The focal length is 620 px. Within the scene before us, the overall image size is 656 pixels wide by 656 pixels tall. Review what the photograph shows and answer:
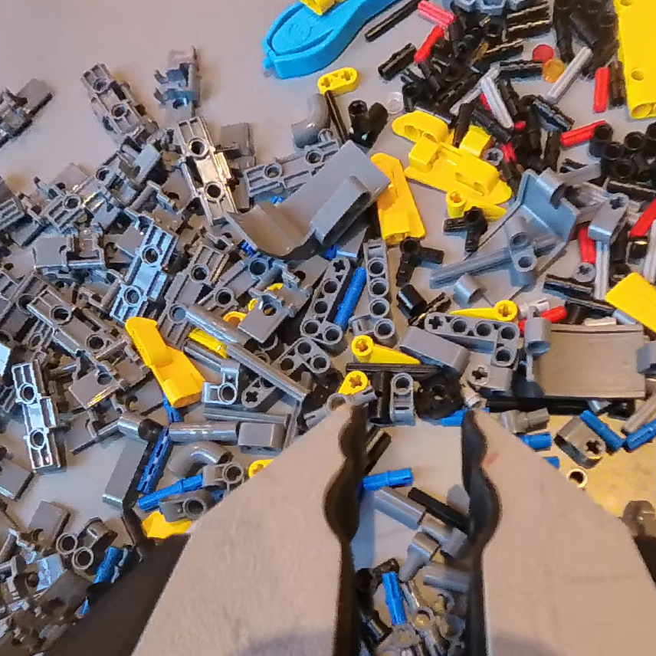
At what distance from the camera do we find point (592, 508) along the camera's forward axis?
9.0 cm

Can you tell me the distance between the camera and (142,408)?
0.745 feet

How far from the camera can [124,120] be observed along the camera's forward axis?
279 millimetres

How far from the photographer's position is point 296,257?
0.742ft

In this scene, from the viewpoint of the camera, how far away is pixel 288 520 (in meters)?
0.094

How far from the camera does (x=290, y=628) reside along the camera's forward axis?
2.88 inches

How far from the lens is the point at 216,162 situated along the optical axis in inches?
9.99

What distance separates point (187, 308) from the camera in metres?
0.226
